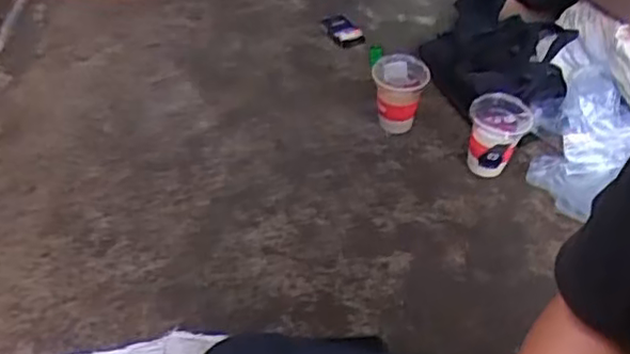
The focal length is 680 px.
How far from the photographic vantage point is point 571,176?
1.10 m

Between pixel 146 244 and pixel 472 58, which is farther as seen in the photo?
pixel 472 58

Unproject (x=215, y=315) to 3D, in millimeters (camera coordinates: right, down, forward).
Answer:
(-133, 184, 896)

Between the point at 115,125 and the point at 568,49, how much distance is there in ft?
2.73

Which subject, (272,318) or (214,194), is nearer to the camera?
(272,318)

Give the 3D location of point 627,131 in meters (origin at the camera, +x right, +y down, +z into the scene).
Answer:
(0.511, -0.074, 1.105)

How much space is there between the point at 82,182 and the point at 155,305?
11.05 inches

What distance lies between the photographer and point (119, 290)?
92.7 centimetres

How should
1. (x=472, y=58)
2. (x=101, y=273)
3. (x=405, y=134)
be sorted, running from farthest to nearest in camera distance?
1. (x=472, y=58)
2. (x=405, y=134)
3. (x=101, y=273)

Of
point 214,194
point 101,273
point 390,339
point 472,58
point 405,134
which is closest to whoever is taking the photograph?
point 390,339

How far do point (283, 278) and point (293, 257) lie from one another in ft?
0.13

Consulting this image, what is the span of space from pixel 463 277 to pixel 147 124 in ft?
1.98

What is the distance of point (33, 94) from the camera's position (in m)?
1.21

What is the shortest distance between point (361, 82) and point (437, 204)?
0.41m

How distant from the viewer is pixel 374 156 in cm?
117.1

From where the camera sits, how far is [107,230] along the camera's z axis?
3.286 ft

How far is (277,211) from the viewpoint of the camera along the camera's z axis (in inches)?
41.06

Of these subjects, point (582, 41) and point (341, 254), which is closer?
point (341, 254)

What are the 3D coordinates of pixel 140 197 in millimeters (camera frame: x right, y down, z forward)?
(-271, 32, 1047)

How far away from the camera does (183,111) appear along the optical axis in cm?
122.1

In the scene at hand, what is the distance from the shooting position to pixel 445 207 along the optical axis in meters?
1.06

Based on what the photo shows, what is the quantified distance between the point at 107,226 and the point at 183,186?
13.3 cm

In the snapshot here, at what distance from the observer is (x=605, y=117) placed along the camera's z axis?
1116 millimetres
